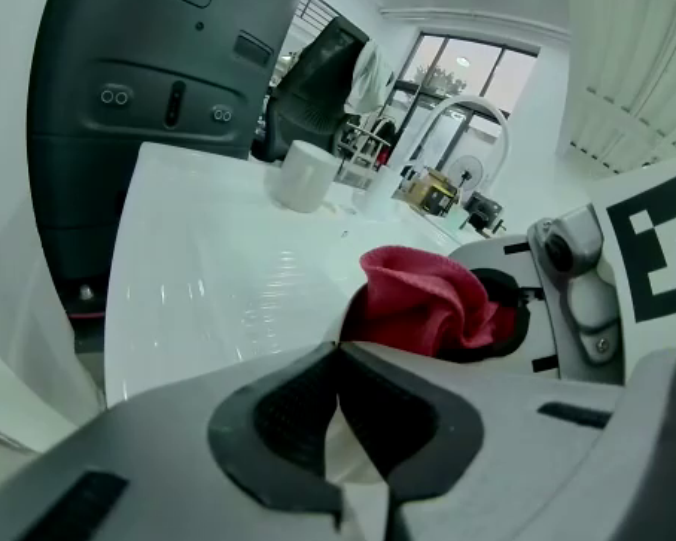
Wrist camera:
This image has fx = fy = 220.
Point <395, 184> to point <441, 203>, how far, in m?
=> 3.87 m
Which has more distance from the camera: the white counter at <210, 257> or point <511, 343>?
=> the white counter at <210, 257>
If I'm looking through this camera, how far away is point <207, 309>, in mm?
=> 147 mm
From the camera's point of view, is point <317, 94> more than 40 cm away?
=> yep
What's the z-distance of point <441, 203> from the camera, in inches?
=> 148 in
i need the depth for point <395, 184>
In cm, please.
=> 47 cm
